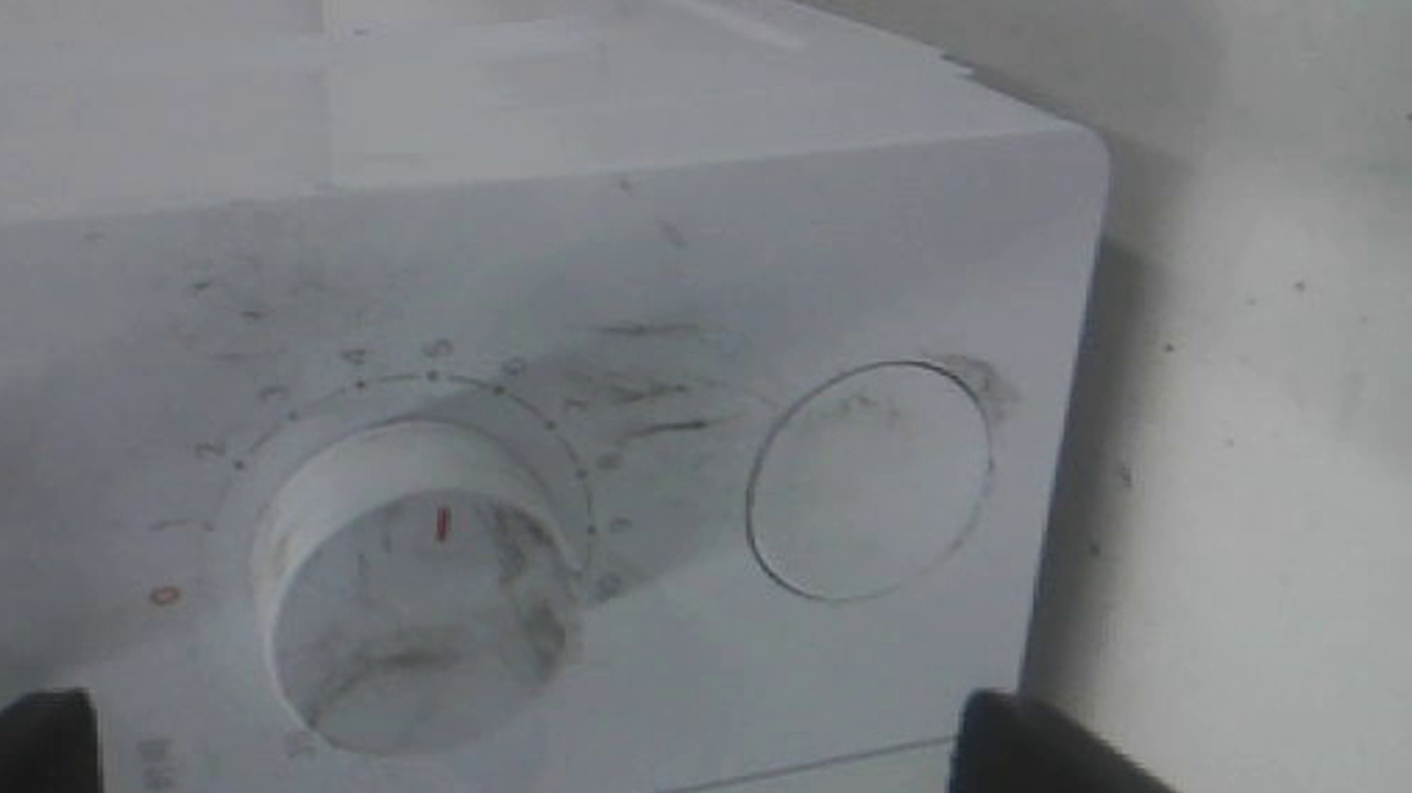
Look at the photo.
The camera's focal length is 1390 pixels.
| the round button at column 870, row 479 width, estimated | 3.5 cm. |
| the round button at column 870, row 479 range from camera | 18.4 cm. |
